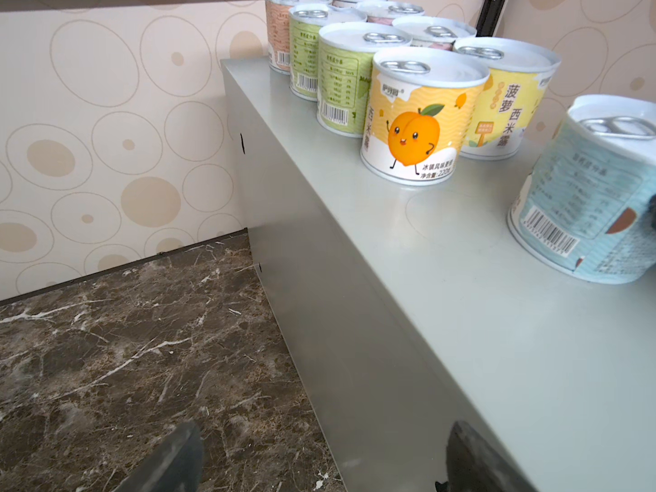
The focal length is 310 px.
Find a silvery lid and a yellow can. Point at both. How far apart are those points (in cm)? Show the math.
Silvery lid: at (351, 36), depth ≈ 24.7 cm
Yellow can: at (523, 64), depth ≈ 21.3 cm
Difference in the image plane ≈ 12.5 cm
Depth difference = 24.7 - 21.3 = 3.4 cm
Straight-line distance = sqrt(difference in the image plane^2 + depth difference^2) = sqrt(12.5^2 + 3.4^2) = 13.0 cm
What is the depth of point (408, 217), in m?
0.19
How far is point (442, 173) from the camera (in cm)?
21.7
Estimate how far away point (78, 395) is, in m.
0.46
